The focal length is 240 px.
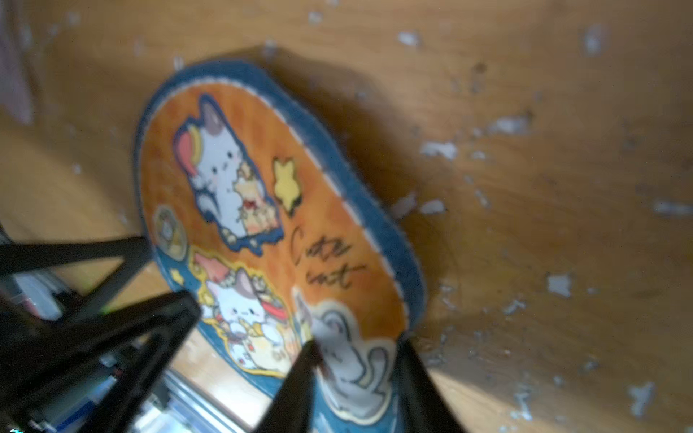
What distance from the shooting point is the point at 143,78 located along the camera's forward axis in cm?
10.1

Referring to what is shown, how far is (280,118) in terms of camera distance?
0.236 feet

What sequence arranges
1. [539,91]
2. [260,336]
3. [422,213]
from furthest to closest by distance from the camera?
[260,336], [422,213], [539,91]

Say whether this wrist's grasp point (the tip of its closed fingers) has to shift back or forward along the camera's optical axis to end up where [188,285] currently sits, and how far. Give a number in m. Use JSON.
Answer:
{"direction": "forward", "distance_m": 0.039}

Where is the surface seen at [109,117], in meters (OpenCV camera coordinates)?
(-0.121, -0.046, 0.123)

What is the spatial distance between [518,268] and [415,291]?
2.8 centimetres

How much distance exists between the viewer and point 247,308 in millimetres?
116

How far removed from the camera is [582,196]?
0.05 m

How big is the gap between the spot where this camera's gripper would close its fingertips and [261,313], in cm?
4.5

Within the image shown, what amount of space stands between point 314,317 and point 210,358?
14.6 cm

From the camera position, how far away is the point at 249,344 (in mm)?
128

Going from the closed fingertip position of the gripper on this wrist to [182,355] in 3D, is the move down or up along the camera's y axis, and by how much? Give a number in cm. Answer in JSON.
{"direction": "down", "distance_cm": 6.0}

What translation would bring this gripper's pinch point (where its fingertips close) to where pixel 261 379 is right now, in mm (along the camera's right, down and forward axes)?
(-48, 34, 40)

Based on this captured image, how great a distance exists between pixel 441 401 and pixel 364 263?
4.0cm

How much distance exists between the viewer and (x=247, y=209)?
0.302 feet

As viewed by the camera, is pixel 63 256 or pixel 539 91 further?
pixel 63 256

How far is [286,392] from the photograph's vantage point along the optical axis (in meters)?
0.07

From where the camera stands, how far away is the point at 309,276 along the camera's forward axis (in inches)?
3.32

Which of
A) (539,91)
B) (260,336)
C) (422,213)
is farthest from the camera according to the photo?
(260,336)

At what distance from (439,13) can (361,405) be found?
11.3 cm

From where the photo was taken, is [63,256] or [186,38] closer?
[186,38]

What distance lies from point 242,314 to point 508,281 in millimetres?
114

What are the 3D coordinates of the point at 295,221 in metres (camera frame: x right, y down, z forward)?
(-0.017, 0.002, 0.081)

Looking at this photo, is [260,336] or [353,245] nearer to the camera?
[353,245]

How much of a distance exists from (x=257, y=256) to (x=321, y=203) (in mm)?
43

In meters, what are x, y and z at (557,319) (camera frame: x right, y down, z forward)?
(0.057, 0.026, 0.066)

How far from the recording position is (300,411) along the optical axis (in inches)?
2.72
